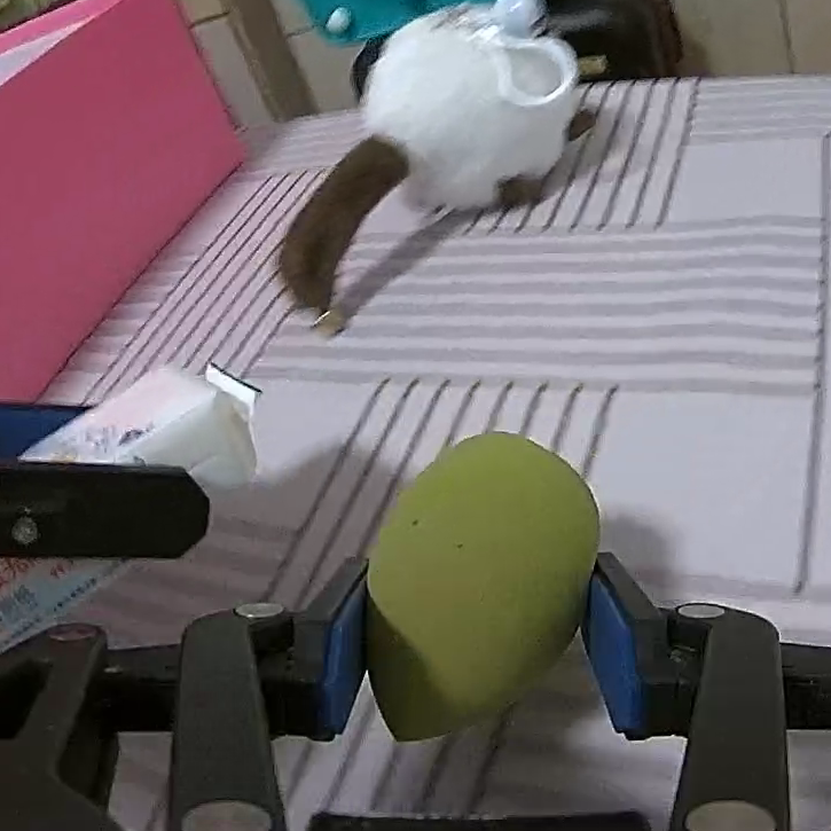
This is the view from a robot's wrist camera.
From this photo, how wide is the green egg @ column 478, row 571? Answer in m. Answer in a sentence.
The green egg @ column 478, row 571 has a width of 0.034 m.
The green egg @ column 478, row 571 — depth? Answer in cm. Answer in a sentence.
Measured from the camera, the green egg @ column 478, row 571 is 12.5 cm away.
